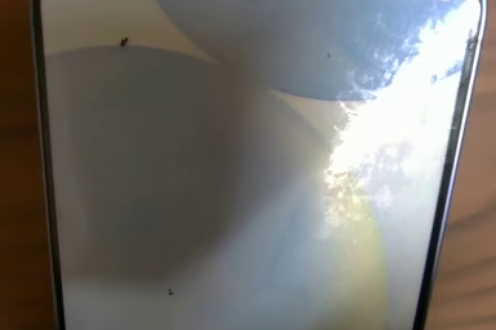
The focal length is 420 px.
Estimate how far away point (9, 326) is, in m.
0.100
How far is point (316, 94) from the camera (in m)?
0.069
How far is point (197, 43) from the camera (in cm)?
6.6
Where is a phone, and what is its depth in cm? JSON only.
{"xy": [254, 105], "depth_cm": 6.9}
